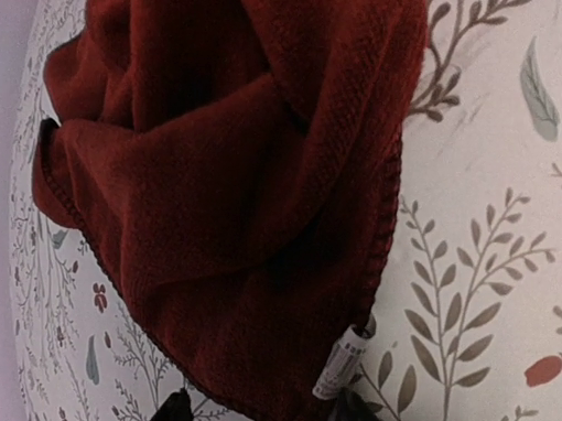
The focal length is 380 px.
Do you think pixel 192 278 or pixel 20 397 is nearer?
pixel 192 278

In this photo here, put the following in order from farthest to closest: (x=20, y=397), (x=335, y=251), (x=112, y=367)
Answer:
1. (x=20, y=397)
2. (x=112, y=367)
3. (x=335, y=251)

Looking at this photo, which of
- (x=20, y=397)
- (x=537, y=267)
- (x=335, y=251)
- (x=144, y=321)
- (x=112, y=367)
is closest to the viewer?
(x=537, y=267)

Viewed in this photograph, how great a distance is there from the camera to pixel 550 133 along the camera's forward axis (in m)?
0.07

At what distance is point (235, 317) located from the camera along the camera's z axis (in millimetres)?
102

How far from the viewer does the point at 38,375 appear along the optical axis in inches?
10.30

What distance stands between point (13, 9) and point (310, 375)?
19.86 inches

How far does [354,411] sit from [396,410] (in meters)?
0.01

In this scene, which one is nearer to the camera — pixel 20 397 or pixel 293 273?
pixel 293 273

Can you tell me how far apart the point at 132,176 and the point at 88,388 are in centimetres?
17.0

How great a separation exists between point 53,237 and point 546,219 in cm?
26.8

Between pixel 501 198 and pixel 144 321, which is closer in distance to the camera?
pixel 501 198

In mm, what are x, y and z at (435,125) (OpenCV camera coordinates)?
(38, -21, 85)

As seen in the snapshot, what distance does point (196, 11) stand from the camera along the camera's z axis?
98 mm

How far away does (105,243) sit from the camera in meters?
0.15

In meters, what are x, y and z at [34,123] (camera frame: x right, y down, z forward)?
(-0.213, -0.077, 0.273)

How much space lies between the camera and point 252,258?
0.331 ft

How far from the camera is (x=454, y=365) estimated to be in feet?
0.26

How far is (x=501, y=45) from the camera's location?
2.92 inches

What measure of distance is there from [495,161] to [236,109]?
0.06 m

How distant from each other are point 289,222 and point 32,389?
34.6 centimetres

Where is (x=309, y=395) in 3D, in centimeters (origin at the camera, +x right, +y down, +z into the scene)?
(0.8, 5.1, 9.5)

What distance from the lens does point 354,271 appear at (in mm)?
92
